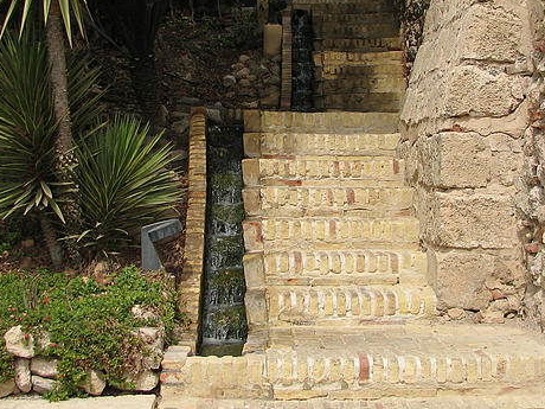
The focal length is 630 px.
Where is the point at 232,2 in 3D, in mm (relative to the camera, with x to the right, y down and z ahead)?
(-687, -3480, 10589)

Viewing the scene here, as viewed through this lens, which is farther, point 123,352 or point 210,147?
point 210,147

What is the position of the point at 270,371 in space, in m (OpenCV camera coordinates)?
(-0.01, 0.90, 3.46)

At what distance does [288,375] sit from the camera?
3.46m

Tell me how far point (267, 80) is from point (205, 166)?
3.39 m

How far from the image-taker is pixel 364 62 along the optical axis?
8.16m

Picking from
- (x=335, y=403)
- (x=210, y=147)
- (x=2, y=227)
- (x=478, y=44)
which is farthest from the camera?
(x=210, y=147)

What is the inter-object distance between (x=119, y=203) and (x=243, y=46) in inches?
219

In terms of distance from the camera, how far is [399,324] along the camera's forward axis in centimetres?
411

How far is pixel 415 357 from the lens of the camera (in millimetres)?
3443

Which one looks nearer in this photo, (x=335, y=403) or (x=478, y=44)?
(x=335, y=403)

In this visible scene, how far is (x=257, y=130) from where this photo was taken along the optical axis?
232 inches

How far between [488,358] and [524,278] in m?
0.87

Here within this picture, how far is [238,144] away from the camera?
6722 mm

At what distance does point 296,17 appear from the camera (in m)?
9.95

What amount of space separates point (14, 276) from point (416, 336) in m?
2.76

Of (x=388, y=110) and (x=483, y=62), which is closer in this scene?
(x=483, y=62)

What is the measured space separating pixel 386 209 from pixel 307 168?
759 mm

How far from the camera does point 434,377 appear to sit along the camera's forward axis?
3440mm

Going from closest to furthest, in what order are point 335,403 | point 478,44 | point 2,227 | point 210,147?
point 335,403 < point 478,44 < point 2,227 < point 210,147

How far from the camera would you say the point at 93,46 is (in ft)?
28.3

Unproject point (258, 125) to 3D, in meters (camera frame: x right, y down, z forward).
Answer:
(-0.13, -0.75, 5.88)

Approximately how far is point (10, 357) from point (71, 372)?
0.36 metres
